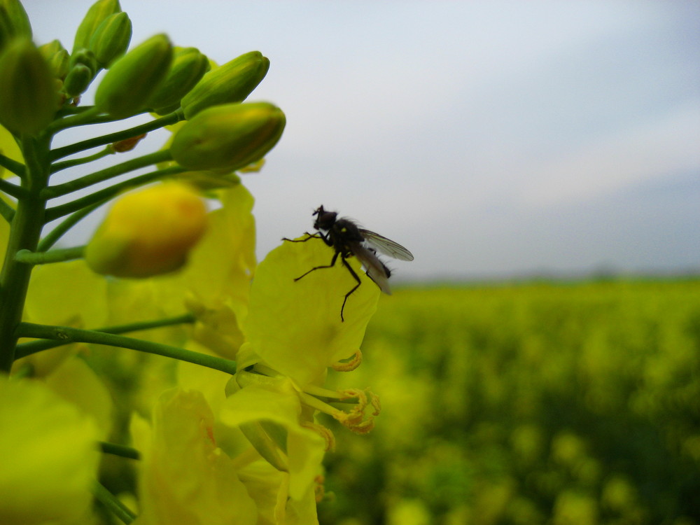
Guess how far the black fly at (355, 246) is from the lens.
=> around 7.4 cm
